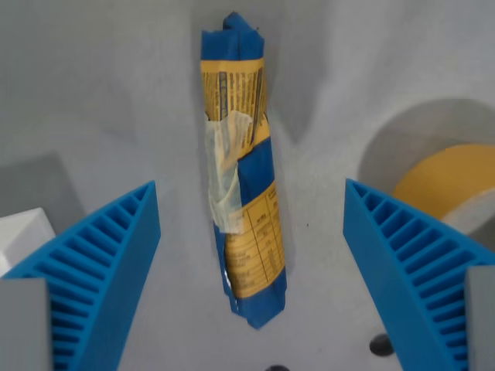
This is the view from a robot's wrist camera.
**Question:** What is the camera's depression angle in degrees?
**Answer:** 68

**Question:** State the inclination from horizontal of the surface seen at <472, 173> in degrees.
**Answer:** 90

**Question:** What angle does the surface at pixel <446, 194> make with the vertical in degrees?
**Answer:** 0

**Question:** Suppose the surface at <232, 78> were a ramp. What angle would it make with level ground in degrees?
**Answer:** 4

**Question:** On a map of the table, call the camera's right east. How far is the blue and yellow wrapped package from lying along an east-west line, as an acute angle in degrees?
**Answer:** 83

